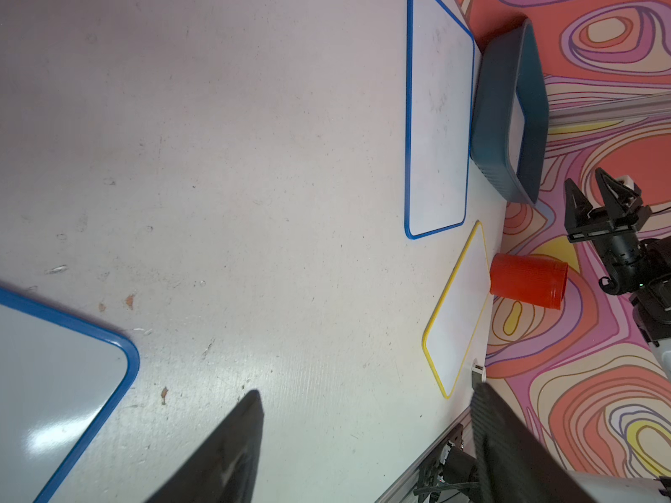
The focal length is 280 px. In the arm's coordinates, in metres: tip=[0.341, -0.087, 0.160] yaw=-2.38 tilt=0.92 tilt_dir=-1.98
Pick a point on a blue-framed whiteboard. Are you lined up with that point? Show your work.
Blue-framed whiteboard: pixel (44, 371)
Going straight down, the gripper lands at: (190, 306)
Gap right in the image: about -0.068 m
Gap up in the image: about -0.013 m
Image right, in the arm's axes = (cos(yaw), sin(yaw)) = (cos(-2.38), sin(-2.38)) = (-0.724, -0.690)
Image up, in the arm's axes = (-sin(yaw), cos(yaw)) = (0.690, -0.724)
Move = gap right * image right + gap up * image up = -0.068 * (-0.724, -0.690) + (-0.013) * (0.690, -0.724) = (0.040, 0.056) m
Target = tip + move = (0.341, -0.087) + (0.040, 0.056) = (0.381, -0.031) m
Length of the move = sqrt(0.040^2 + 0.056^2) = 0.069 m
Lined up (within 0.02 m)? 0.069 >= 0.02, so no
